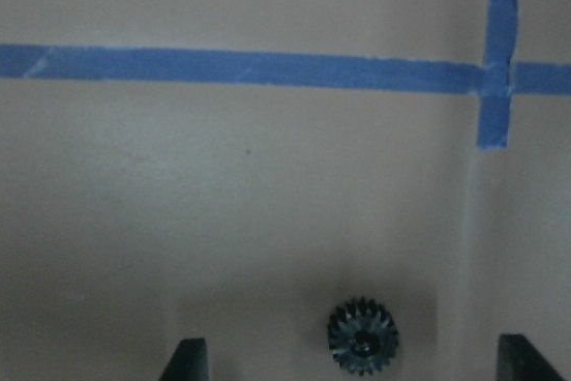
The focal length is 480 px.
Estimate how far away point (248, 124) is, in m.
0.149
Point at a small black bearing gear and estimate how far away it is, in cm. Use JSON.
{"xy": [363, 335], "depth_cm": 15.5}
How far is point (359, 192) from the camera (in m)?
0.153
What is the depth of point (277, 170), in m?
0.151
